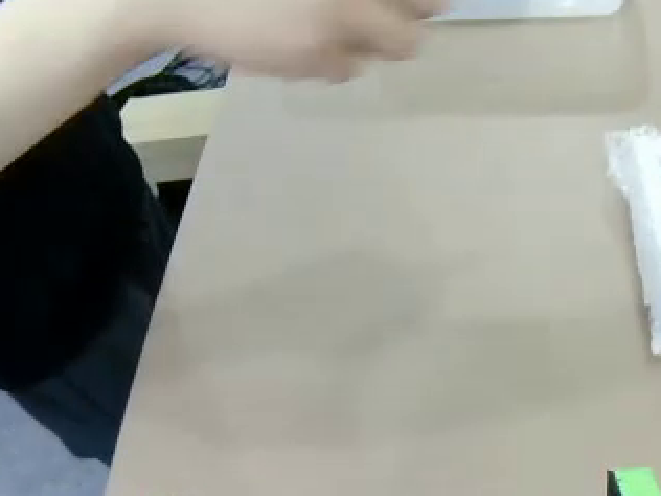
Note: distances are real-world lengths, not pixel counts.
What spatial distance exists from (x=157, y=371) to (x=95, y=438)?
0.35m

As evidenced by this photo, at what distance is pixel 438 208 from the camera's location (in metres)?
0.59

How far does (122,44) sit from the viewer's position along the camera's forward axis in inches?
12.93

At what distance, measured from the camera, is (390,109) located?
0.66 metres

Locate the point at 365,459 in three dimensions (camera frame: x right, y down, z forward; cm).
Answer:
(2.2, 13.7, 48.2)

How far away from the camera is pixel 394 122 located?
65.4 centimetres

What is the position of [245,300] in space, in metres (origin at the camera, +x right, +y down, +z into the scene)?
(-0.065, 0.039, 0.577)

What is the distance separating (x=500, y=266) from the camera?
21.49 inches

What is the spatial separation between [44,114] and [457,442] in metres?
0.32

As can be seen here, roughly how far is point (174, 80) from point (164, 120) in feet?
1.28

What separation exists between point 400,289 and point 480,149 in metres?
0.15

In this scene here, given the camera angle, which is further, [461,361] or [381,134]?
[381,134]

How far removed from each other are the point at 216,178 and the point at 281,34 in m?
0.35

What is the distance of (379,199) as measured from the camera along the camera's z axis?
0.61 m

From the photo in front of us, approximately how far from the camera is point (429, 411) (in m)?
0.49

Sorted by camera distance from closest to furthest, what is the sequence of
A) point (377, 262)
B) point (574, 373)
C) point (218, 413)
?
point (574, 373) → point (218, 413) → point (377, 262)

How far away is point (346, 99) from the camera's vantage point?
68.3cm

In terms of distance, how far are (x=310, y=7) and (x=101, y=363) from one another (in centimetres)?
55.9

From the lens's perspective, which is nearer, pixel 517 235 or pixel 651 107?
pixel 517 235

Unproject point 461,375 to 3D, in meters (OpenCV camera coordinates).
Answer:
(0.088, 0.086, 0.502)

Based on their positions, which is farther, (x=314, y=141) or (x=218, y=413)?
(x=314, y=141)

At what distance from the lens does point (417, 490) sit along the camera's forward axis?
0.46 m

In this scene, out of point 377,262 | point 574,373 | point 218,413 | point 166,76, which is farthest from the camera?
point 166,76
